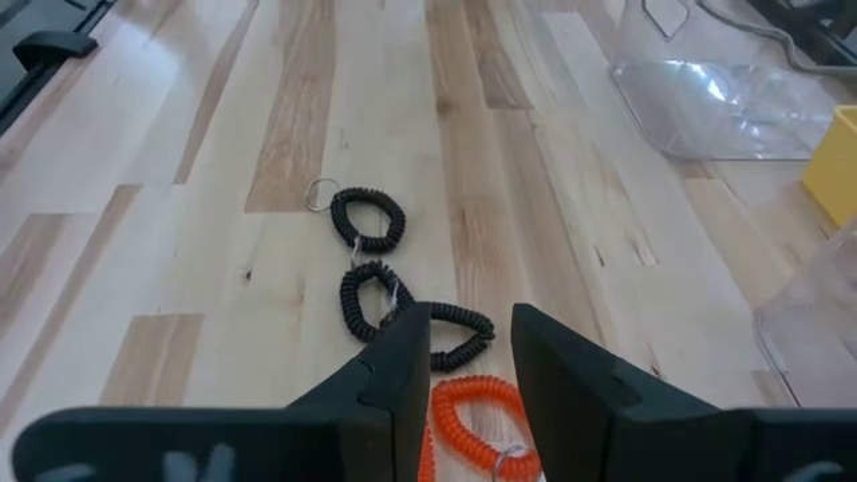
Measured from the fingertips, the orange-red spring keychain near (469, 388) is 0.116 meters away.
